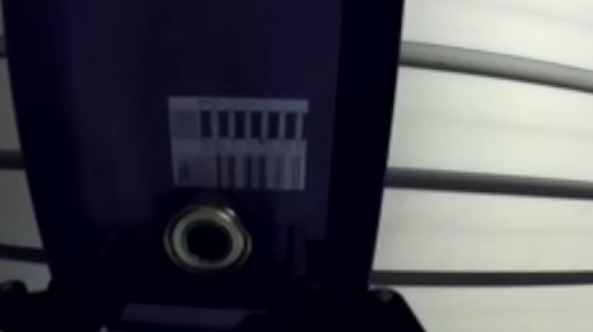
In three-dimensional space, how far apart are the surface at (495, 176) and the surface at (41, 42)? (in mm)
188 mm.
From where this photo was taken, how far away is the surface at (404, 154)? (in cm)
18.8 cm.
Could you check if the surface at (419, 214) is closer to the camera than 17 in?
Yep.
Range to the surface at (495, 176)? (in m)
0.200 m.
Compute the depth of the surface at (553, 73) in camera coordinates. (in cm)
18.0 cm.
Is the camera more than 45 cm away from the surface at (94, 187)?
Nope.
